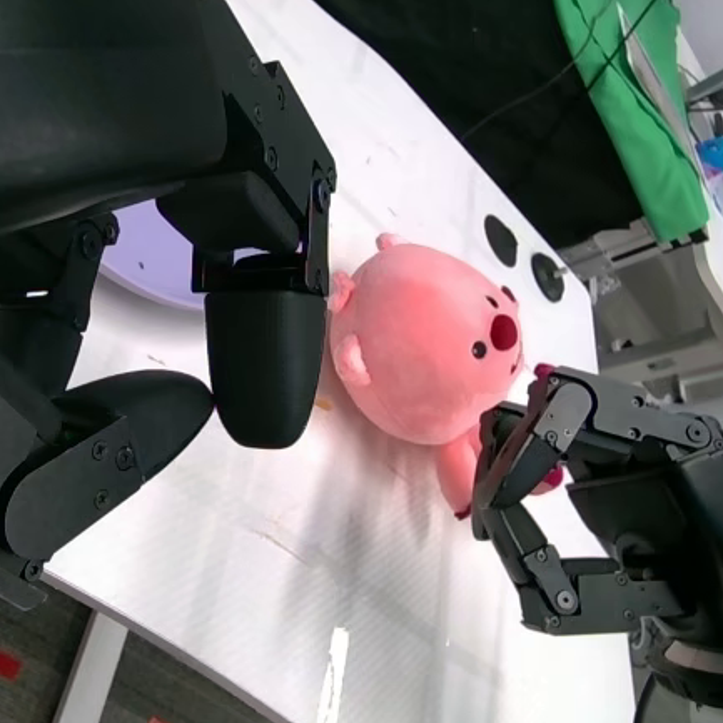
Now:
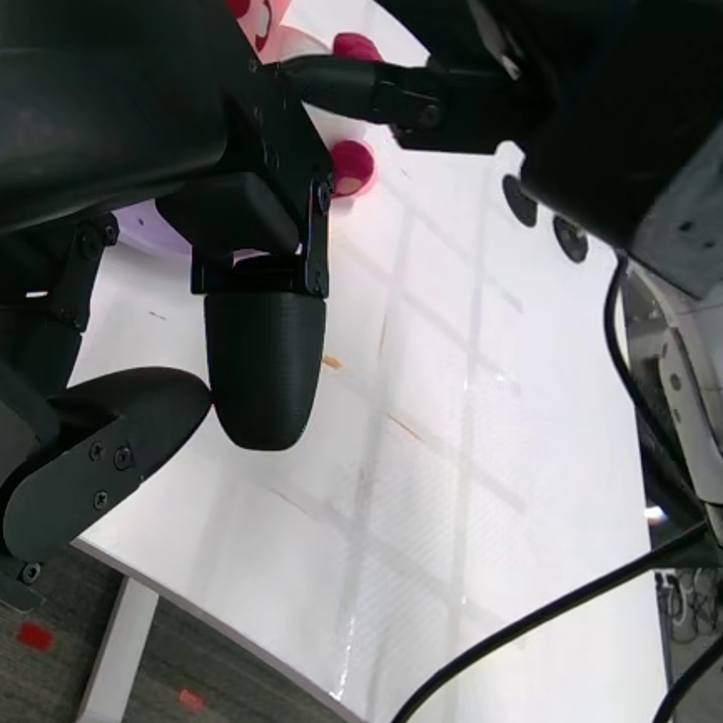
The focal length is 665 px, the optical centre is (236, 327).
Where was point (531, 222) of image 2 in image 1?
[511, 262]
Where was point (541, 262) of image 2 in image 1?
[521, 298]
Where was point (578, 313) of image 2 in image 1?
[559, 349]
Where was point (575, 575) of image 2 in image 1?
hidden
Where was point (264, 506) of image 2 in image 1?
[257, 552]
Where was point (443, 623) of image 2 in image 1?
[427, 667]
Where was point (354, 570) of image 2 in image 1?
[343, 614]
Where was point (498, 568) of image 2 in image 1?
[480, 609]
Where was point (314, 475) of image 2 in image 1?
[305, 518]
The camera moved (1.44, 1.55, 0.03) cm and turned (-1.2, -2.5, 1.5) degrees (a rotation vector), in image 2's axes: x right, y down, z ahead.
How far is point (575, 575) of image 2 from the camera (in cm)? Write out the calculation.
Match in image 1: hidden, so can't triangulate
Depth ≈ 49.8 cm
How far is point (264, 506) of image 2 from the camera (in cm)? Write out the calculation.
Match in image 1: (257, 552)
Lens distortion: small
With the camera's turn undone = (257, 552) rotated by (1.2, 2.5, -1.5) degrees = (292, 536)
Shift in y = 536 − 506 = 30 px
Pixels from centre = 536 − 327 = 209 px
Depth = (focal length × move down − pixels from centre × move ahead) / shift = (665 × 1.55 − 209 × 0.03) / 30 = (1030.75 − 6.27) / 30 = 1024.48 / 30 = 34.1 cm
